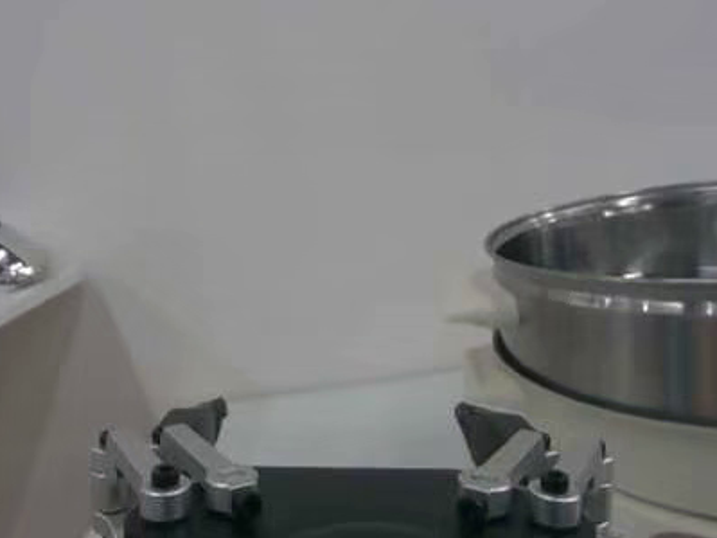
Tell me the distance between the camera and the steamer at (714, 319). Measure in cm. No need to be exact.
28 cm

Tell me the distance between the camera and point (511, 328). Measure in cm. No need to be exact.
39 cm

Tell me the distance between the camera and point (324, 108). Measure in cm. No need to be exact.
69 cm

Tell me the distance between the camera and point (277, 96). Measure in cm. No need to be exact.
69 cm

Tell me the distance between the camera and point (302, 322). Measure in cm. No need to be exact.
75 cm

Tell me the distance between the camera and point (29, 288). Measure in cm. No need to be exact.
65 cm

